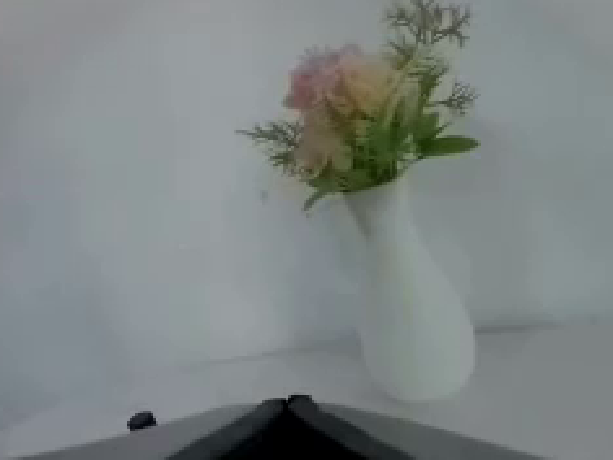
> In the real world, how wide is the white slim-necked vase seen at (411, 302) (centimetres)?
I'd say 8.1 centimetres.
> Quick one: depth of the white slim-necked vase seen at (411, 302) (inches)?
Close to 12.1 inches.
